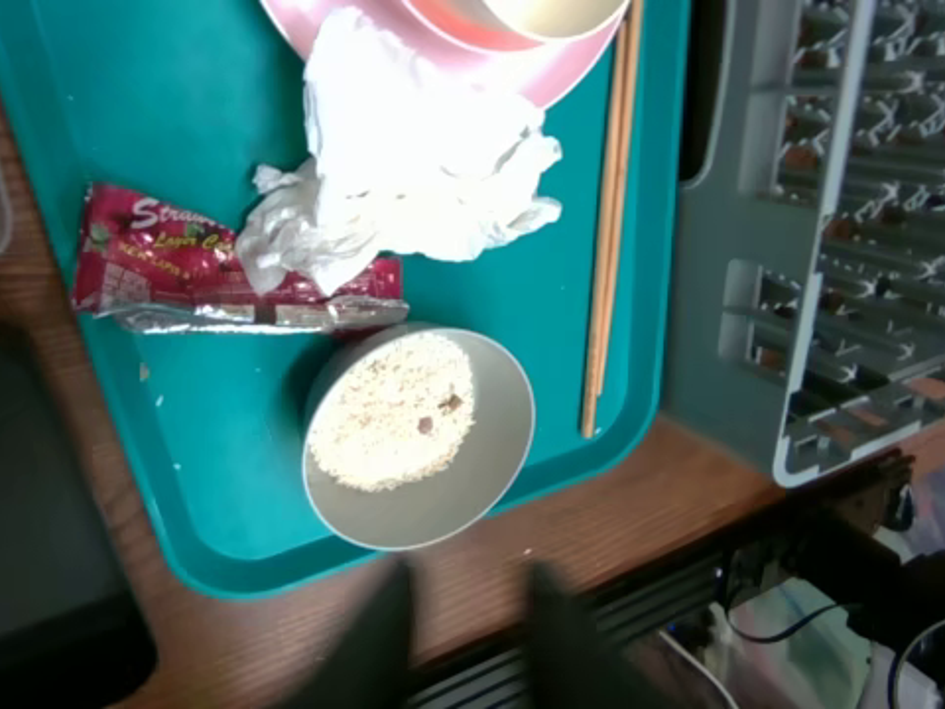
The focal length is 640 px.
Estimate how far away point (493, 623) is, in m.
0.454
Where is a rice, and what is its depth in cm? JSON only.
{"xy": [394, 422], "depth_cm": 32.7}
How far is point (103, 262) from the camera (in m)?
0.234
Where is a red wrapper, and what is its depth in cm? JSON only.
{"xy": [162, 278], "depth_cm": 25.4}
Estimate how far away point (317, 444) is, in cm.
31.8
